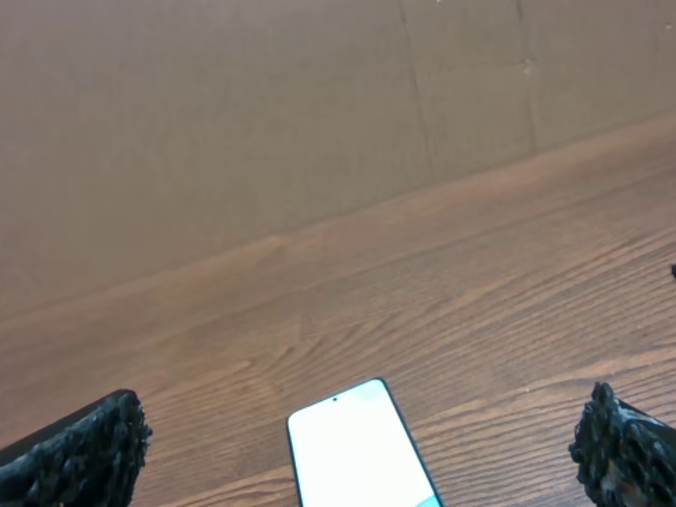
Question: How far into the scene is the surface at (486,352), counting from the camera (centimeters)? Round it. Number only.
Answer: 33

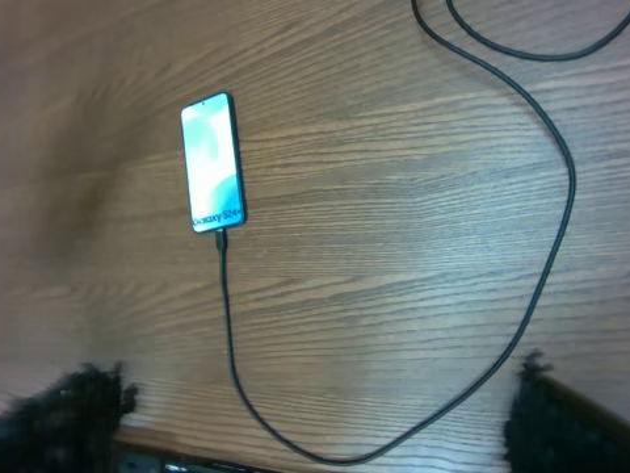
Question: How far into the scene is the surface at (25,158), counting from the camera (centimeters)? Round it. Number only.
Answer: 69

